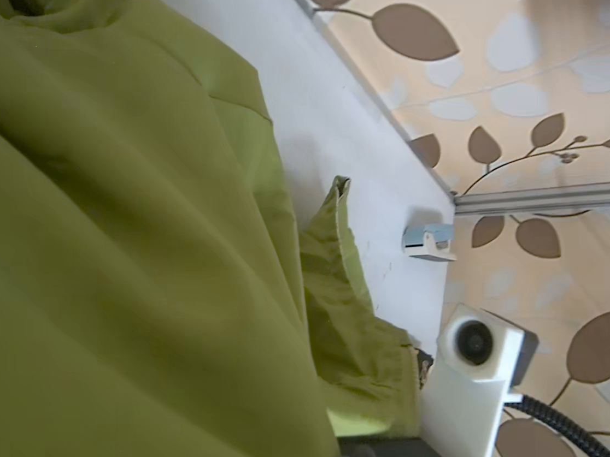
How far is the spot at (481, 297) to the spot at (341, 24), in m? 0.556 meters
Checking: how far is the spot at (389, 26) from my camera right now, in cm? 46.9 centimeters
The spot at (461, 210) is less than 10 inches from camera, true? No
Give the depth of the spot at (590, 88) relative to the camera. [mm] 461 millimeters
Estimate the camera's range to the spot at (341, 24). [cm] 48.7 centimeters
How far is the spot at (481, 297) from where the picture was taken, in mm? 731 millimeters
